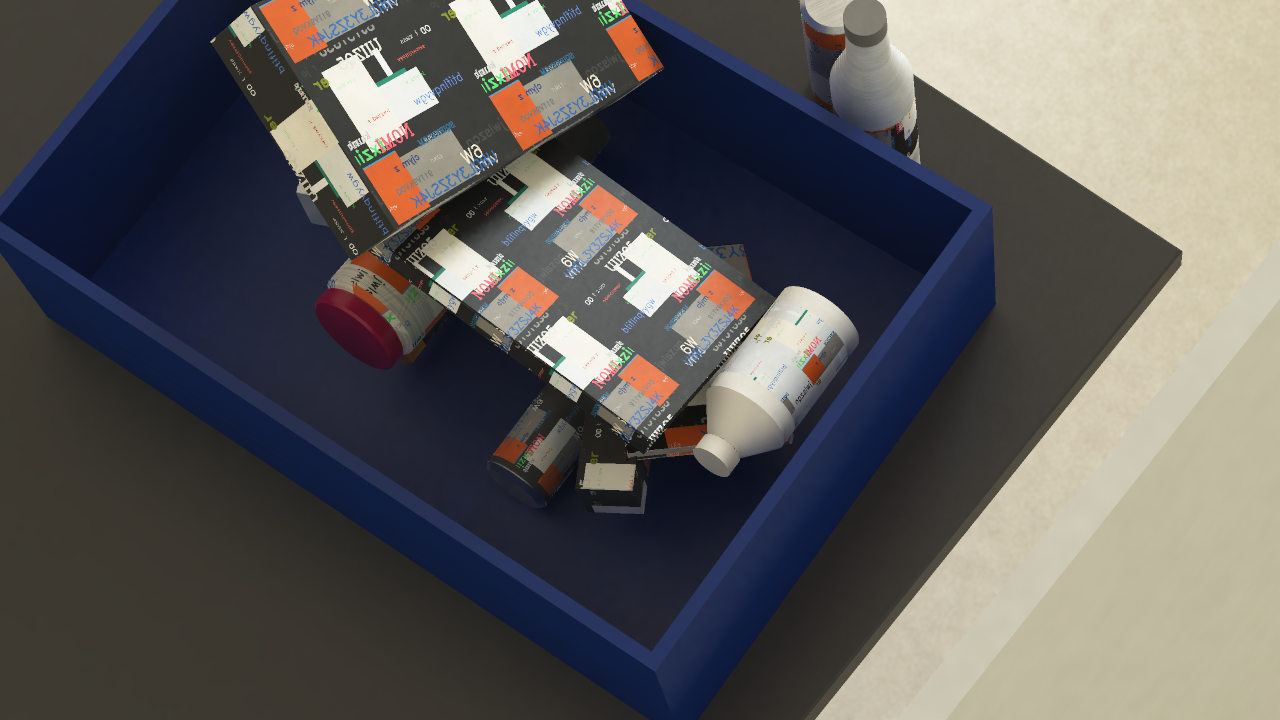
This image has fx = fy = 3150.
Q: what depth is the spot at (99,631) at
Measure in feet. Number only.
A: 7.6
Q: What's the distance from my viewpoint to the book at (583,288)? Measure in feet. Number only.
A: 7.1
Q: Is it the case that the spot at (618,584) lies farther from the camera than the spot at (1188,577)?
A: Yes
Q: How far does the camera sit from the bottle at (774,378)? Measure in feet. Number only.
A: 7.1
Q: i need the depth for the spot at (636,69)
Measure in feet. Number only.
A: 7.4
